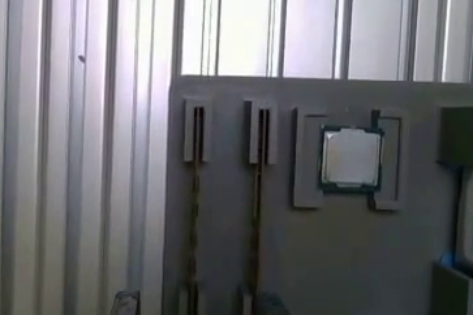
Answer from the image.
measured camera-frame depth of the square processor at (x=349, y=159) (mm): 288
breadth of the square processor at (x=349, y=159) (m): 0.034
